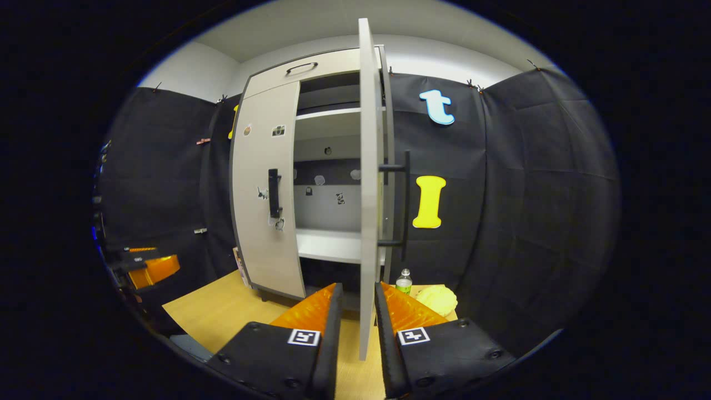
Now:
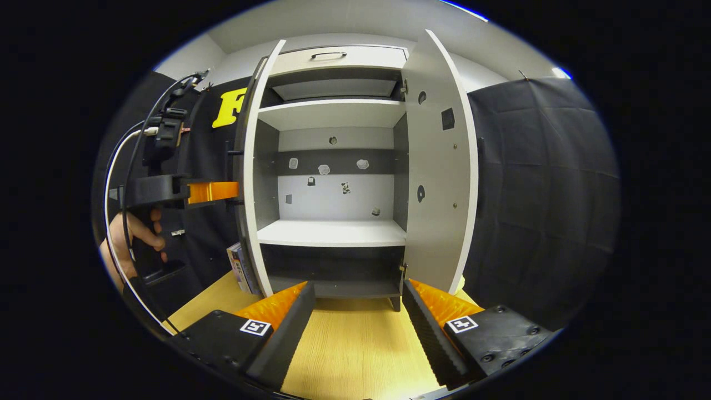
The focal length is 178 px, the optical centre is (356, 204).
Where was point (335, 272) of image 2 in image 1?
[323, 279]
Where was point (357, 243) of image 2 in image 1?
[327, 257]
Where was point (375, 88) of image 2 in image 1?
hidden
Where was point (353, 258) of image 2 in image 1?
[347, 266]
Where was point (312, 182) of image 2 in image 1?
[309, 192]
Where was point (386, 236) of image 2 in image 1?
[360, 252]
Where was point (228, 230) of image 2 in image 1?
hidden
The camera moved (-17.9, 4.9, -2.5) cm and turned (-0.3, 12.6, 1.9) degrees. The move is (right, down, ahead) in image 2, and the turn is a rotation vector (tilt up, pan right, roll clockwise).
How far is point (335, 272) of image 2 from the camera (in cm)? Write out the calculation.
Same point in image 1: (323, 279)
Lens distortion: too large to triangulate
Depth by eye ~ 62.5 cm
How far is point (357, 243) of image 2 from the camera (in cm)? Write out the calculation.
Same point in image 1: (327, 257)
Lens distortion: too large to triangulate
Depth by eye ~ 46.5 cm
